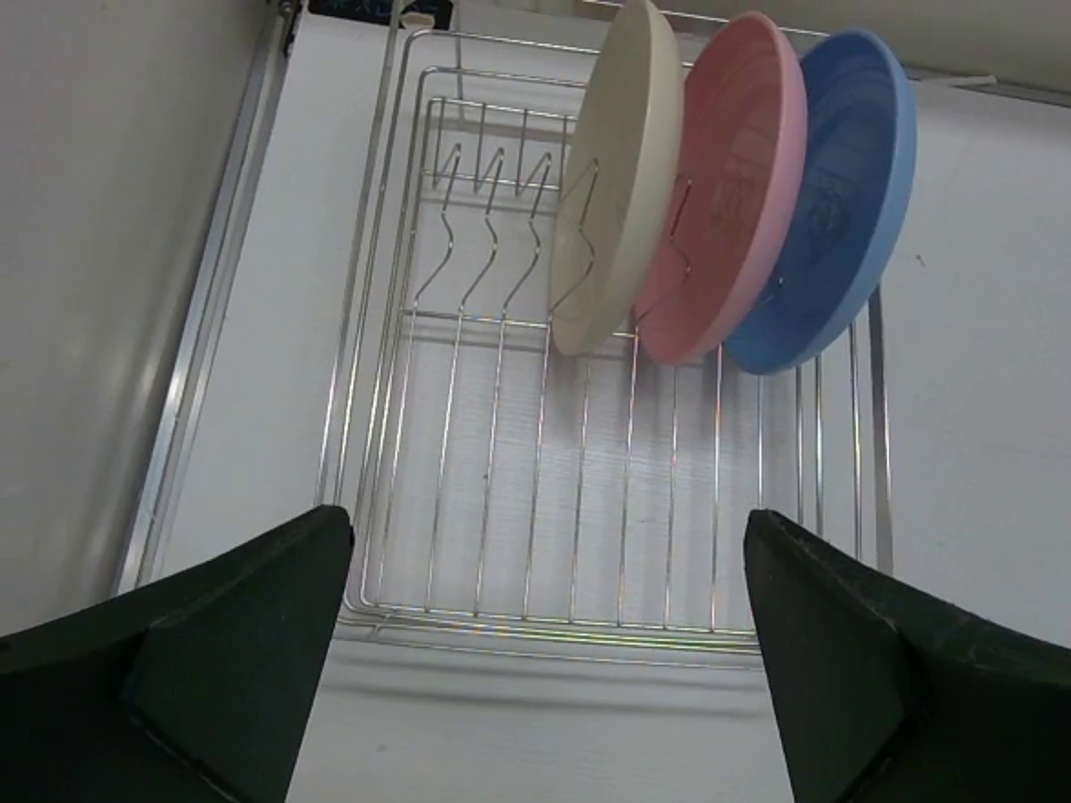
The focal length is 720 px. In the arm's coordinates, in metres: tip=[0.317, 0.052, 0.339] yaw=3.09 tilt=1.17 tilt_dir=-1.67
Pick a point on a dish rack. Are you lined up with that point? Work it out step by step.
Dish rack: pixel (549, 501)
Spot straight below the gripper: (501, 607)
Error right in the image ≈ 0.029 m
Error up in the image ≈ 0.070 m
Image right, in the arm's axes = (cos(yaw), sin(yaw)) = (cos(3.09), sin(3.09)) = (-0.999, 0.052)
Image up, in the arm's axes = (-sin(yaw), cos(yaw)) = (-0.052, -0.999)
Move = error right * image right + error up * image up = 0.029 * (-0.999, 0.052) + 0.070 * (-0.052, -0.999) = (-0.033, -0.068) m
New position = tip + move = (0.317, 0.052) + (-0.033, -0.068) = (0.284, -0.016) m
Distance to move = sqrt((-0.033)^2 + (-0.068)^2) = 0.076 m
Lined up (within 0.02 m)? 0.076 >= 0.02, so no
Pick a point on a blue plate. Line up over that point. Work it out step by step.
Blue plate: pixel (860, 150)
Spot straight below the gripper: (501, 607)
Error right in the image ≈ 0.174 m
Error up in the image ≈ 0.224 m
Image right, in the arm's axes = (cos(yaw), sin(yaw)) = (cos(3.09), sin(3.09)) = (-0.999, 0.052)
Image up, in the arm's axes = (-sin(yaw), cos(yaw)) = (-0.052, -0.999)
Move = error right * image right + error up * image up = 0.174 * (-0.999, 0.052) + 0.224 * (-0.052, -0.999) = (-0.185, -0.215) m
New position = tip + move = (0.317, 0.052) + (-0.185, -0.215) = (0.132, -0.163) m
Distance to move = sqrt((-0.185)^2 + (-0.215)^2) = 0.284 m
Lined up to begin with (within 0.02 m)? 0.284 >= 0.02, so no
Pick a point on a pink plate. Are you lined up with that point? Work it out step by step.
Pink plate: pixel (742, 150)
Spot straight below the gripper: (501, 607)
Error right in the image ≈ 0.120 m
Error up in the image ≈ 0.238 m
Image right, in the arm's axes = (cos(yaw), sin(yaw)) = (cos(3.09), sin(3.09)) = (-0.999, 0.052)
Image up, in the arm's axes = (-sin(yaw), cos(yaw)) = (-0.052, -0.999)
Move = error right * image right + error up * image up = 0.120 * (-0.999, 0.052) + 0.238 * (-0.052, -0.999) = (-0.132, -0.232) m
New position = tip + move = (0.317, 0.052) + (-0.132, -0.232) = (0.185, -0.180) m
Distance to move = sqrt((-0.132)^2 + (-0.232)^2) = 0.267 m
Lined up (within 0.02 m)? 0.267 >= 0.02, so no
